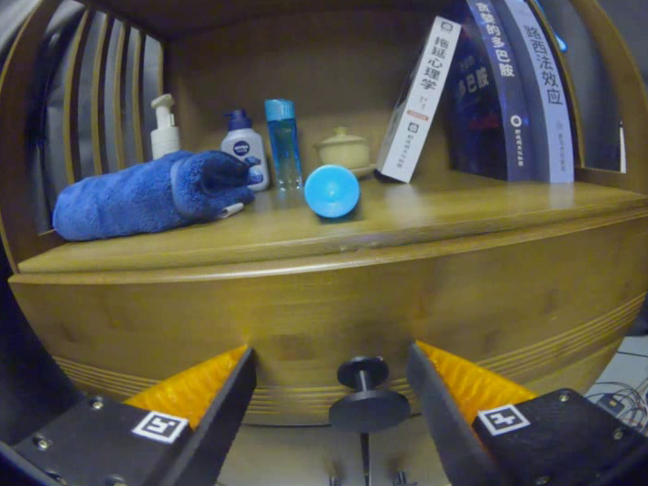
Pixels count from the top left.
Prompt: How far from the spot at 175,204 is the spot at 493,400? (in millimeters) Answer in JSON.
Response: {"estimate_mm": 221}

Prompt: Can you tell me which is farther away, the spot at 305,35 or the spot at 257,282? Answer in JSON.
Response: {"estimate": "spot at 305,35"}

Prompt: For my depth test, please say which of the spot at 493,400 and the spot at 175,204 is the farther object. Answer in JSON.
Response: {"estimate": "spot at 175,204"}

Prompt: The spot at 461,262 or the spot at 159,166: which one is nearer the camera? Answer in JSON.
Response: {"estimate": "spot at 461,262"}

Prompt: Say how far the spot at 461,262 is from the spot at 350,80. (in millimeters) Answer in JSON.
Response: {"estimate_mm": 434}

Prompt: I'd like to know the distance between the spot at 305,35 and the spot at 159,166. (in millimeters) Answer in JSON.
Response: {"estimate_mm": 404}

